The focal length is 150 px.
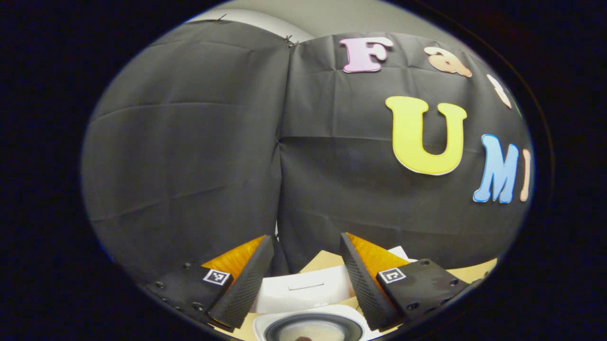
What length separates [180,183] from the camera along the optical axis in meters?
0.425

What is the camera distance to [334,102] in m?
0.603

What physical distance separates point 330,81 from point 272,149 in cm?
48.3

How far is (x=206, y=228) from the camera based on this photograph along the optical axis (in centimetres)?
50.5

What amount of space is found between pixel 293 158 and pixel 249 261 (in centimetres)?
64.2

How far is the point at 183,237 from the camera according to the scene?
0.420 m

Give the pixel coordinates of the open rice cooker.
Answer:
(308, 324)

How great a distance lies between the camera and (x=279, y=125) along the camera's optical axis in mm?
744

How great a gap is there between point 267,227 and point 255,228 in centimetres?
7.4

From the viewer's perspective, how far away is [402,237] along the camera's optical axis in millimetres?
507

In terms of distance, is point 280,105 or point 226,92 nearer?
point 226,92

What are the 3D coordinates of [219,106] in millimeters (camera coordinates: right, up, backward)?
(-348, 306, -503)

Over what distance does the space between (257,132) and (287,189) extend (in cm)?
35.3

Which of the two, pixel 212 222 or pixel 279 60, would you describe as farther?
pixel 279 60

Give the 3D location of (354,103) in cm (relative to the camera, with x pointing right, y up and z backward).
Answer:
(21.6, 32.9, -55.4)

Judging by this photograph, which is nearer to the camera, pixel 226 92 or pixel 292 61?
pixel 226 92

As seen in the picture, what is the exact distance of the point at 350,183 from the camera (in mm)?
600

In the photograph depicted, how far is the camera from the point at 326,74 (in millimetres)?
603
